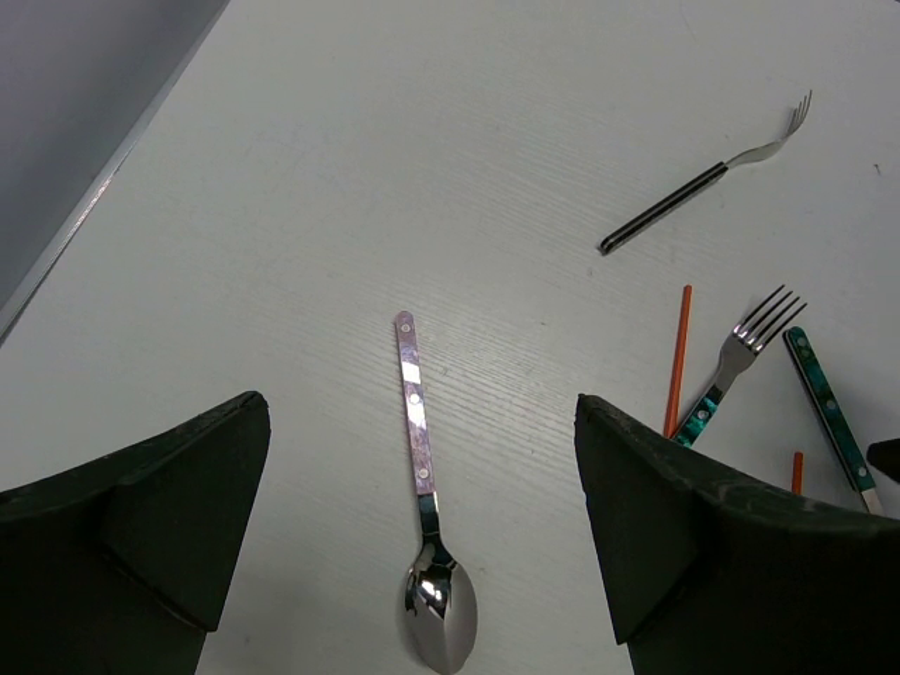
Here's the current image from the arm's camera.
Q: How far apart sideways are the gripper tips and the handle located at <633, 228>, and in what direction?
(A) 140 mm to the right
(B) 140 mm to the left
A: A
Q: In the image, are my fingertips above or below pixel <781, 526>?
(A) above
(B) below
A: A
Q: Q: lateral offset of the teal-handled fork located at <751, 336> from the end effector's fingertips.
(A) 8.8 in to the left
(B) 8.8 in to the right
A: B
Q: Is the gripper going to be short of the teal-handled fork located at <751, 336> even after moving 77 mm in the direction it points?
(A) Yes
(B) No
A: A
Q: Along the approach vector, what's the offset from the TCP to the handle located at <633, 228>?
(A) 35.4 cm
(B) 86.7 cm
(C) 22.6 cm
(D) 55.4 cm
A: C
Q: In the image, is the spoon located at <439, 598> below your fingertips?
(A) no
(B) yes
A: B
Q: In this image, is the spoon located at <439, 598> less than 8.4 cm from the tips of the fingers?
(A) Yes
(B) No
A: B
